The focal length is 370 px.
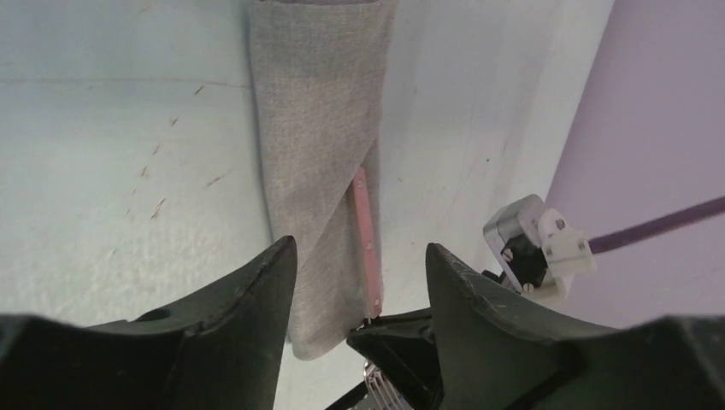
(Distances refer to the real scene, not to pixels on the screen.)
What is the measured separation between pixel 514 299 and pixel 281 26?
0.514ft

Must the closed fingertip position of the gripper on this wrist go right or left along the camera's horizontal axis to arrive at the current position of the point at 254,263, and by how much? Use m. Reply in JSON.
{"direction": "left", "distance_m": 0.033}

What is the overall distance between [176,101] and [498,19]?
1.064 feet

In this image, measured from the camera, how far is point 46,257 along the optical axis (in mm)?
151

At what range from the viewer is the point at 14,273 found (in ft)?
0.475

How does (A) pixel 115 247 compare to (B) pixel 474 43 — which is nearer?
(A) pixel 115 247

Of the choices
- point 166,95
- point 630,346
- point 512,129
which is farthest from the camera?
point 512,129

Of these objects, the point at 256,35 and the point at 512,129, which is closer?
the point at 256,35

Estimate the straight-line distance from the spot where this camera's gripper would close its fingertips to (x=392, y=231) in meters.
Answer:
0.205

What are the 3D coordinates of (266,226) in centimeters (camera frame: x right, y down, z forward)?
(-6.2, 1.3, 23.3)

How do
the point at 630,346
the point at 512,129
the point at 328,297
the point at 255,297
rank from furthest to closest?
the point at 512,129
the point at 328,297
the point at 255,297
the point at 630,346

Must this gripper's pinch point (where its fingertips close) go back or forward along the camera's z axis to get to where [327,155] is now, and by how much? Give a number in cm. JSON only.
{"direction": "forward", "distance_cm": 7.2}

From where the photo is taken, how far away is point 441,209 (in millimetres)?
415

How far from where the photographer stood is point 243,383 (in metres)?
0.084

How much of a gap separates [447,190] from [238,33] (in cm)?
28.7

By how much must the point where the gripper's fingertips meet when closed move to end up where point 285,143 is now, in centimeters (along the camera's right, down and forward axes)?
(-4.1, -5.2, 4.9)

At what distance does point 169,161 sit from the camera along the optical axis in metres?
0.174

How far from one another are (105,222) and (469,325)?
161mm

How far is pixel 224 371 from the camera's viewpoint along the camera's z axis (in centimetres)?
7.3

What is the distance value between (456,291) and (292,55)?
0.142 m

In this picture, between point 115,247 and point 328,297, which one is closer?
point 115,247

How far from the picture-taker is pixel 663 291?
70.0cm

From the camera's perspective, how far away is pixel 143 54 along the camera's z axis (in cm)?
15.1

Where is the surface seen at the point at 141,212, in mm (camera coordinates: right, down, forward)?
(-106, 3, 173)

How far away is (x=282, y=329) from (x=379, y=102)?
16.6 cm

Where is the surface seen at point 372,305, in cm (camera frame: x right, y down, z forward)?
(0.7, 8.2, 30.5)

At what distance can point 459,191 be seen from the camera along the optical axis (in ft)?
1.426
